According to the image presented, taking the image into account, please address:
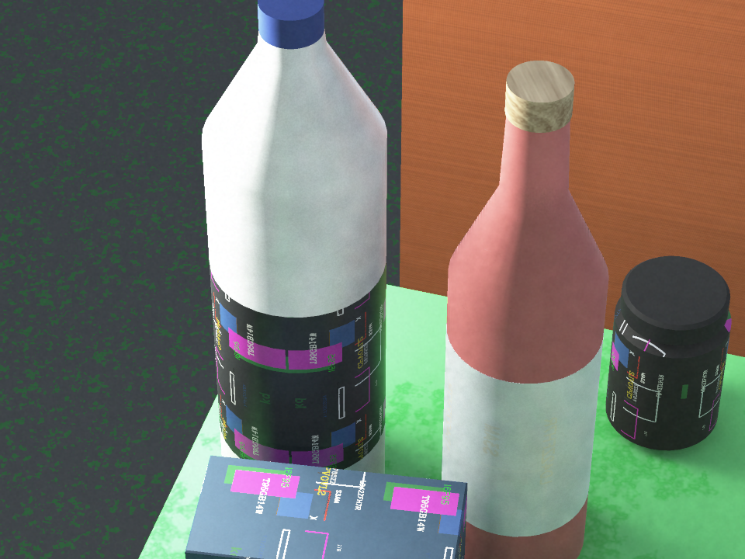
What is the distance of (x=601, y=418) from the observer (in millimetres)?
1292

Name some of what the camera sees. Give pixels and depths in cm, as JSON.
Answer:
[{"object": "bottle", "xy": [298, 251], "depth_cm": 109.8}]

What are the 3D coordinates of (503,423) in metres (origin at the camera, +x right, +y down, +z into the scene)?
(0.063, 0.069, 1.123)

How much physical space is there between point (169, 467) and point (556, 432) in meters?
1.300

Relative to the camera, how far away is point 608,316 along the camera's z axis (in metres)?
1.756

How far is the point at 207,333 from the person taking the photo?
2534 mm

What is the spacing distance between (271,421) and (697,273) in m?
0.242

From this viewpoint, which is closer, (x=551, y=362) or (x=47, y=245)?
(x=551, y=362)

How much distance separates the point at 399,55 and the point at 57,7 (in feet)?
1.458

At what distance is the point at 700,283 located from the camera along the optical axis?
48.45 inches

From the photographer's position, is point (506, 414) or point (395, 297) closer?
point (506, 414)

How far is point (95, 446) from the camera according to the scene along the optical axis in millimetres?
2412

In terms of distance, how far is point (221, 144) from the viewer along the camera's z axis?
1.086 metres

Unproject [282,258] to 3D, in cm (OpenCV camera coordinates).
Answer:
(-4.2, -1.0, 110.2)

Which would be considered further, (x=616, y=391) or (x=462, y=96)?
(x=462, y=96)

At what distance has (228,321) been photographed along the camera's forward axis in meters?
1.152

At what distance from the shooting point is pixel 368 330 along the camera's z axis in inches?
45.57

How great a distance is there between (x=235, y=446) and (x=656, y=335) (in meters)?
0.227
